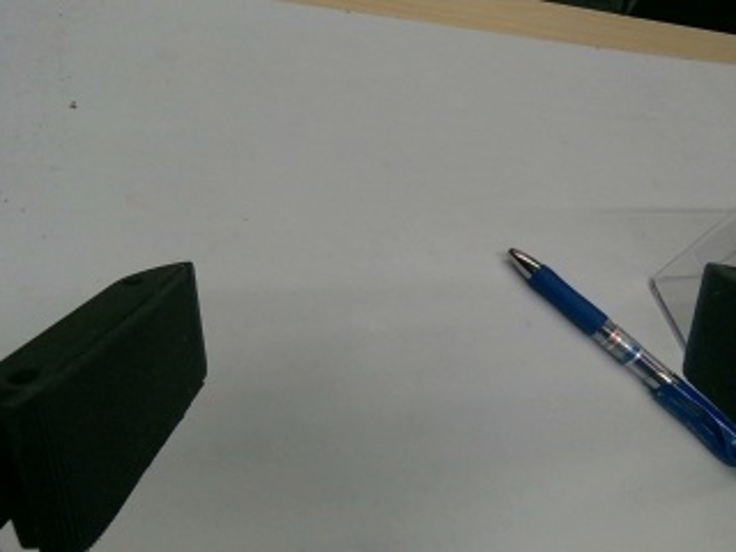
What distance is pixel (210, 274) from the camera at (mm)?
Answer:
204 mm
Between pixel (546, 143) and pixel (725, 339), what's the distance (mm)?
Answer:
241 mm
Need depth of pixel (534, 242) from the camera. [mm]
Answer:
251 mm
Which has the larger depth value, pixel (546, 143) or pixel (185, 152)?
Answer:
pixel (546, 143)
